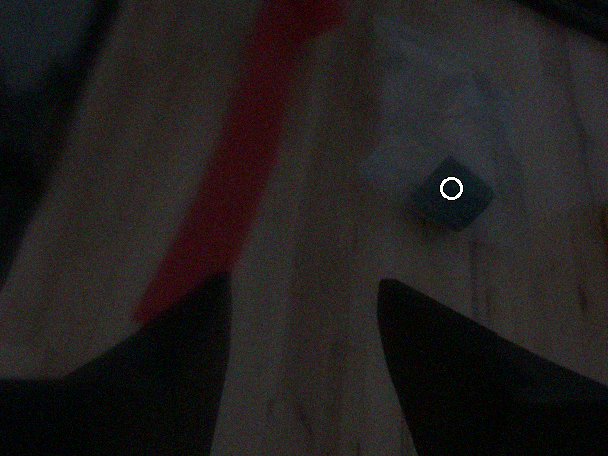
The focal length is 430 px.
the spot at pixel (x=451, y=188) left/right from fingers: 5.6 inches right.
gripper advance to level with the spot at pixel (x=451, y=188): 9.9 inches.
